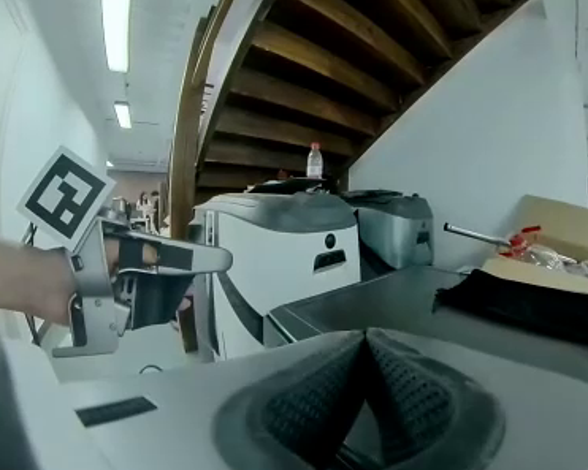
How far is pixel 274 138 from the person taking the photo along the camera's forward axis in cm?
156.1

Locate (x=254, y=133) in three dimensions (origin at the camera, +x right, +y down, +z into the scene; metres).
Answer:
(-0.272, -0.629, 1.485)

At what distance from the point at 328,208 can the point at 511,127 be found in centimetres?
125.2

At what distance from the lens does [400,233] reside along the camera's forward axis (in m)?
1.138

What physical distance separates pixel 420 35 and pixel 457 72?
1.297 feet

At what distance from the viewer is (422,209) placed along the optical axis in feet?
3.907

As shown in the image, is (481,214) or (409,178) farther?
(409,178)

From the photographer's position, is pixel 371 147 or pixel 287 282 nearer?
pixel 287 282

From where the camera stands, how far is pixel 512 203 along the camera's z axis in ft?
3.294

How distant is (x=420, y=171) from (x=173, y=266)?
1.663m

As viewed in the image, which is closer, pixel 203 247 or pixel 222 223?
pixel 203 247

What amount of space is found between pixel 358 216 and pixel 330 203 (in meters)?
0.524

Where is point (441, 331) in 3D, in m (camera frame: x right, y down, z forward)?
(0.221, 0.161, 0.318)

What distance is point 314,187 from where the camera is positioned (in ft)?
2.762

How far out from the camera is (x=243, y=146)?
1.677 metres

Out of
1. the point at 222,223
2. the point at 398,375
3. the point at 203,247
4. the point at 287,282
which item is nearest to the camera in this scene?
the point at 398,375

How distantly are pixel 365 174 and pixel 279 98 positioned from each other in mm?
952

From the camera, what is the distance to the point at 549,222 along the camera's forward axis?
0.777 m

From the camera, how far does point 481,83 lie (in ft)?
3.314

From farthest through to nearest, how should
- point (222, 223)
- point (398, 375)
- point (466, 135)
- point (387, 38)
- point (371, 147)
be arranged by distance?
point (371, 147), point (466, 135), point (387, 38), point (222, 223), point (398, 375)

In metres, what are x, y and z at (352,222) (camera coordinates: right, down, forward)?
(0.222, -0.048, 0.902)

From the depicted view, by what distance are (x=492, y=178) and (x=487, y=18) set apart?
1.095 meters

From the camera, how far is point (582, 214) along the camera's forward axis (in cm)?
63.6
